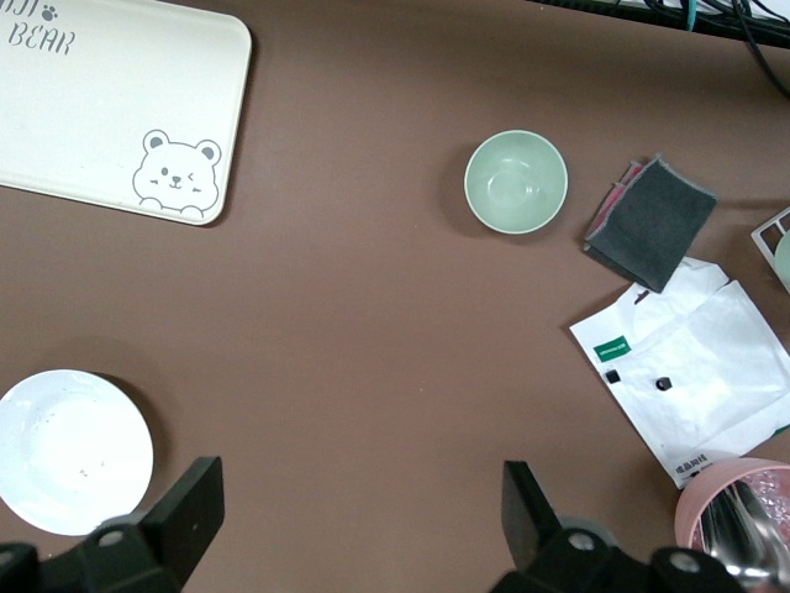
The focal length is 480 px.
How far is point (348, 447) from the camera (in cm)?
64.3
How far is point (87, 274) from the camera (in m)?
0.638
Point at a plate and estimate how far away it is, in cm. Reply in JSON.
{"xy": [75, 437], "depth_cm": 65.1}
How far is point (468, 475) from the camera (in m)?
0.640
